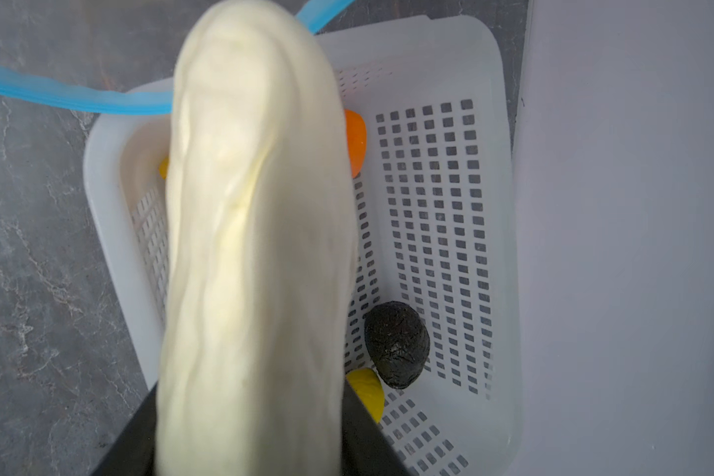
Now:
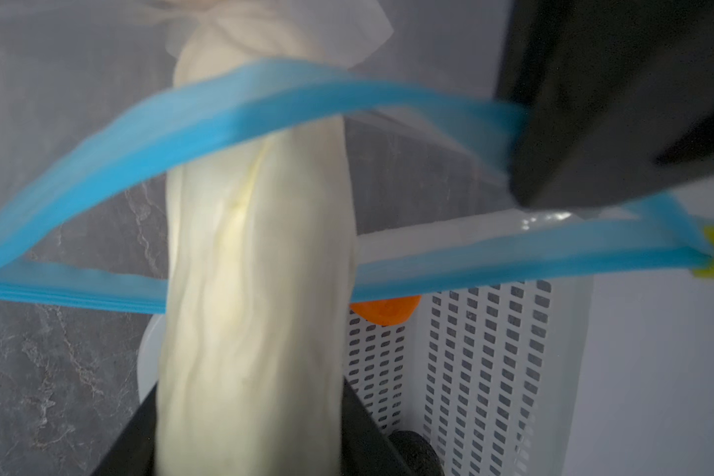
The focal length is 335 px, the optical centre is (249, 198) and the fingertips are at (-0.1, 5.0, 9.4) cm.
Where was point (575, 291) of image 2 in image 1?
[493, 107]
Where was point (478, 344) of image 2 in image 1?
[427, 183]
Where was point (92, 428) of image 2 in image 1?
[77, 349]
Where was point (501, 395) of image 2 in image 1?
[458, 250]
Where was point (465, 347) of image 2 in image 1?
[418, 187]
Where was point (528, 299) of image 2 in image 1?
[457, 120]
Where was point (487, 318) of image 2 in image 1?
[428, 146]
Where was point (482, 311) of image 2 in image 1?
[423, 137]
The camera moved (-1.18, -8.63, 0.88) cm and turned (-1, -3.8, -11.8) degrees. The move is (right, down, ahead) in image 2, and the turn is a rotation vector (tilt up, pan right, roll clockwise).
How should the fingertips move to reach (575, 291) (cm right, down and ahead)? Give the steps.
Same point in image 1: (493, 107)
Lens distortion: small, but non-square pixels can throw off triangulation
Estimated depth ≈ 20.6 cm
Right of the camera ≈ 20.1 cm
Down from the camera ≈ 5.4 cm
From the fingertips = (right, down, depth) - fingertips = (20.1, 5.4, 20.6) - (-0.1, 5.0, 9.4) = (20.2, 0.4, 11.2) cm
Is that point where the fingertips would close? no
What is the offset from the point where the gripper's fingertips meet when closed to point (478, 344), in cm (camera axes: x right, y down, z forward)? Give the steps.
Same point in image 1: (427, 183)
Lens distortion: small, but non-square pixels can throw off triangulation
Estimated depth ≈ 26.2 cm
Right of the camera ≈ 17.9 cm
Down from the camera ≈ 10.7 cm
From the fingertips = (right, down, depth) - fingertips = (17.9, 10.7, 26.2) - (-0.1, 5.0, 9.4) = (18.0, 5.7, 16.8) cm
Is that point where the fingertips would close? no
